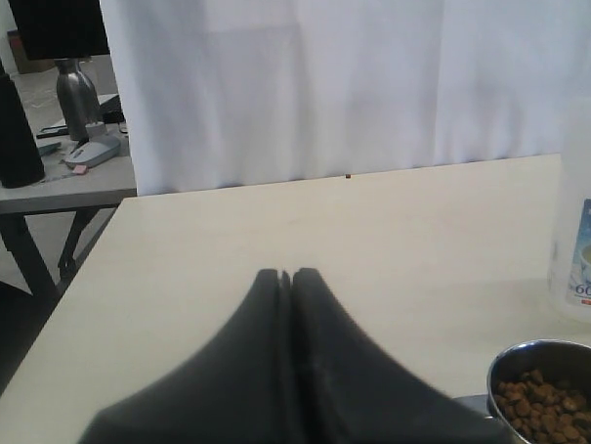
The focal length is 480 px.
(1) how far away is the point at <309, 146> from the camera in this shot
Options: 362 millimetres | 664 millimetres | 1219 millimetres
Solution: 664 millimetres
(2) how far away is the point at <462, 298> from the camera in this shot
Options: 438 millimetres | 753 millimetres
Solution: 438 millimetres
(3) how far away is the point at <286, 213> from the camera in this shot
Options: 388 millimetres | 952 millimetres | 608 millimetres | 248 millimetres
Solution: 608 millimetres
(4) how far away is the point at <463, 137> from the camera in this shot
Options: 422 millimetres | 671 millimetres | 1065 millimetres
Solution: 671 millimetres
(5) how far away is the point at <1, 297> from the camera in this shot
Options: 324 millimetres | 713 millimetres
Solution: 713 millimetres
